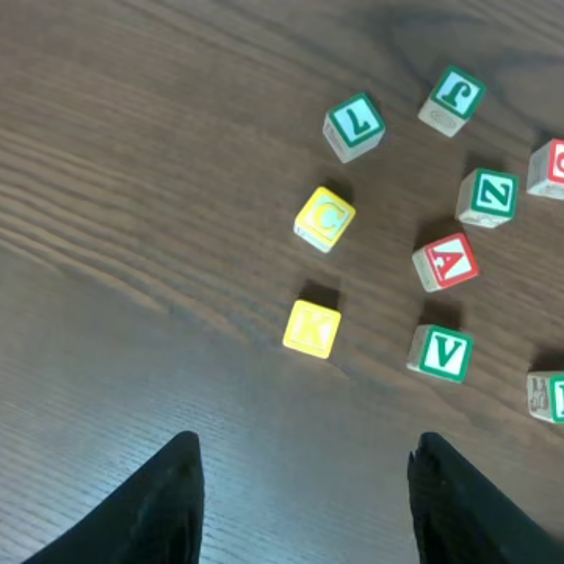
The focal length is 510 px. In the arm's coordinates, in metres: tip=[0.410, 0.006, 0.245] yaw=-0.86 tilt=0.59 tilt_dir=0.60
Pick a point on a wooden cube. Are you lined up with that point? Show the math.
Wooden cube: pixel (458, 94)
Where the gripper would land: (272, 381)
Gap right in the picture ≈ 0.120 m
Gap up in the picture ≈ 0.193 m
Picture right, in the arm's axes = (cos(yaw), sin(yaw)) = (cos(-0.86), sin(-0.86)) = (0.652, -0.758)
Picture up, in the arm's axes = (-sin(yaw), cos(yaw)) = (0.758, 0.652)
Move = gap right × picture right + gap up × picture up = 0.120 × (0.652, -0.758) + 0.193 × (0.758, 0.652) = (0.225, 0.035) m
New position = tip + move = (0.410, 0.006) + (0.225, 0.035) = (0.635, 0.041) m
Length of the move = √(0.225² + 0.035²) = 0.228 m
Lined up (within 0.02 m)? 0.228 ≥ 0.02, so no
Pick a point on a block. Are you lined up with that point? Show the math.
Block: pixel (353, 122)
Where the gripper would land: (272, 381)
Gap right in the picture ≈ 0.048 m
Gap up in the picture ≈ 0.170 m
Picture right, in the arm's axes = (cos(yaw), sin(yaw)) = (cos(-0.86), sin(-0.86)) = (0.652, -0.758)
Picture up, in the arm's axes = (-sin(yaw), cos(yaw)) = (0.758, 0.652)
Move = gap right × picture right + gap up × picture up = 0.048 × (0.652, -0.758) + 0.170 × (0.758, 0.652) = (0.160, 0.074) m
New position = tip + move = (0.410, 0.006) + (0.160, 0.074) = (0.570, 0.080) m
Length of the move = √(0.160² + 0.074²) = 0.176 m
Lined up (within 0.02 m)? 0.176 ≥ 0.02, so no
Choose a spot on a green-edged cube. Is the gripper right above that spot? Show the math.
Green-edged cube: pixel (441, 345)
Where the gripper would land: (272, 381)
Gap right in the picture ≈ 0.105 m
Gap up in the picture ≈ 0.024 m
Picture right, in the arm's axes = (cos(yaw), sin(yaw)) = (cos(-0.86), sin(-0.86)) = (0.652, -0.758)
Picture up, in the arm's axes = (-sin(yaw), cos(yaw)) = (0.758, 0.652)
Move = gap right × picture right + gap up × picture up = 0.105 × (0.652, -0.758) + 0.024 × (0.758, 0.652) = (0.087, -0.064) m
New position = tip + move = (0.410, 0.006) + (0.087, -0.064) = (0.497, -0.058) m
Length of the move = √(0.087² + (-0.064)²) = 0.108 m
Lined up (within 0.02 m)? 0.108 ≥ 0.02, so no
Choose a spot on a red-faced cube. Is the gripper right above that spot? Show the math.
Red-faced cube: pixel (447, 267)
Where the gripper would land: (272, 381)
Gap right in the picture ≈ 0.110 m
Gap up in the picture ≈ 0.074 m
Picture right, in the arm's axes = (cos(yaw), sin(yaw)) = (cos(-0.86), sin(-0.86)) = (0.652, -0.758)
Picture up, in the arm's axes = (-sin(yaw), cos(yaw)) = (0.758, 0.652)
Move = gap right × picture right + gap up × picture up = 0.110 × (0.652, -0.758) + 0.074 × (0.758, 0.652) = (0.128, -0.035) m
New position = tip + move = (0.410, 0.006) + (0.128, -0.035) = (0.538, -0.029) m
Length of the move = √(0.128² + (-0.035)²) = 0.133 m
Lined up (within 0.02 m)? 0.133 ≥ 0.02, so no
